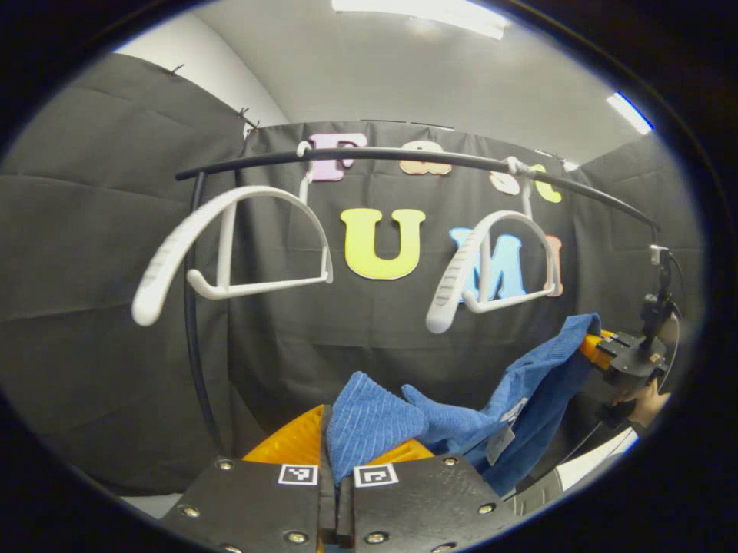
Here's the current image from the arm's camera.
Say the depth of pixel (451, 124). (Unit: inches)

86.0

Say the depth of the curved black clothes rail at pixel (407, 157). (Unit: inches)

10.2

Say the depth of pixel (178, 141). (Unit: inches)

23.0

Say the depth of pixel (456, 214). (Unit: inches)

37.7

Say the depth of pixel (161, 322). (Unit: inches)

22.9

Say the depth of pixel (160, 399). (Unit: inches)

19.8

